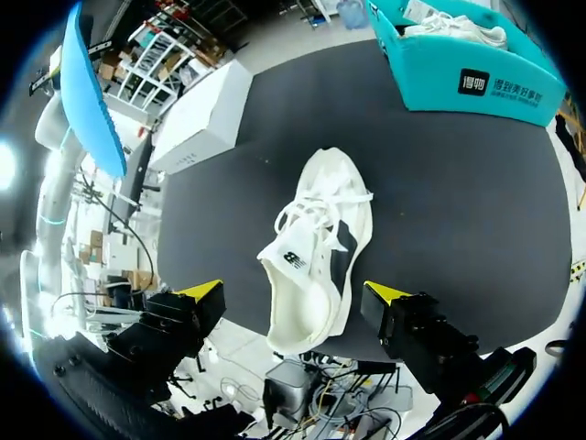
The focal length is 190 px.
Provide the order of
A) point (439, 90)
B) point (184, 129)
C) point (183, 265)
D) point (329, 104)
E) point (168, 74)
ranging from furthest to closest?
point (168, 74) > point (183, 265) > point (184, 129) > point (329, 104) > point (439, 90)

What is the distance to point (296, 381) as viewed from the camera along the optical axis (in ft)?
2.32

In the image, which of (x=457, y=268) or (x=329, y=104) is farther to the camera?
(x=329, y=104)

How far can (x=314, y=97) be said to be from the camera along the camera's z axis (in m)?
0.37

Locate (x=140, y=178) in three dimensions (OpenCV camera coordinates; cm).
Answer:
(-118.7, -29.4, 112.7)

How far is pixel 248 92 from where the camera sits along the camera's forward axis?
0.49 m

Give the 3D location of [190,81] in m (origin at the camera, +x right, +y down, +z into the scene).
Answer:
(-1.975, -2.576, 2.632)

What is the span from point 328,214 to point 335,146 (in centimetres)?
16.2

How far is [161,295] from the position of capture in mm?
75

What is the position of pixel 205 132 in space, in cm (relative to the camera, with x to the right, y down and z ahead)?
(-20.5, -19.4, 38.5)

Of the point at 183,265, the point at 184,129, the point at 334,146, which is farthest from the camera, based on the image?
the point at 183,265

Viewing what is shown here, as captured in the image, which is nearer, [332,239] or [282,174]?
[332,239]

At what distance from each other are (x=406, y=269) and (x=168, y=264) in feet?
2.19

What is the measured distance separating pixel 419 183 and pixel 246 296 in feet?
1.21

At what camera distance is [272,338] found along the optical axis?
19.3cm

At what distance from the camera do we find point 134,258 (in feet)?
8.65

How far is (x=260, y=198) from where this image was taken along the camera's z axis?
38.1cm

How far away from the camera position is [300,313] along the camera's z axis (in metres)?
0.22

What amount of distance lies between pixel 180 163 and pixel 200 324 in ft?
1.98

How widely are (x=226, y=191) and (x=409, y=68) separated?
1.444 feet

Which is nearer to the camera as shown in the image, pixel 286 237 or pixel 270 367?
pixel 286 237

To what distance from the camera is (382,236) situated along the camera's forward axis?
260 millimetres

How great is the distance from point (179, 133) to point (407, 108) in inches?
22.13
